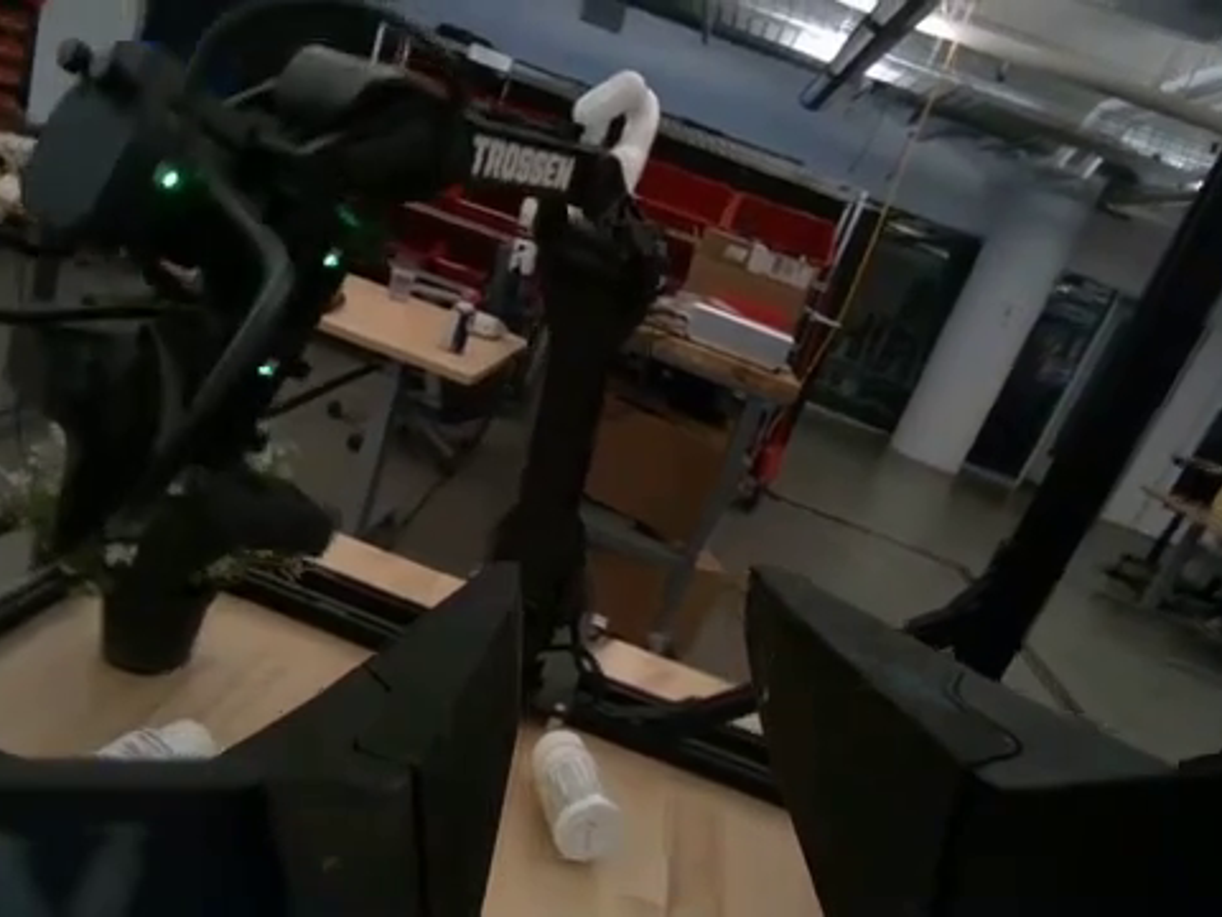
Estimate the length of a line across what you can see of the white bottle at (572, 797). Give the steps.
True size ~ 10.0 cm
Edges: (543, 739), (602, 857)
Size in the image = sqrt((602 - 543)**2 + (857 - 739)**2) = 132 px
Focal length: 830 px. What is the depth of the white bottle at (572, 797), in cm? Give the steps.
Distance = focal length * true size / size in the image = 830 * 10.0 / 132 = 62.9 cm
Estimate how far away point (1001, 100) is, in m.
4.95
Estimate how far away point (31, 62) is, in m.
4.55
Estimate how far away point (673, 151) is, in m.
4.86
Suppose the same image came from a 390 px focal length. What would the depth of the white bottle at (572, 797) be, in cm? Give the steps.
Distance = focal length * true size / size in the image = 390 * 10.0 / 132 = 29.5 cm
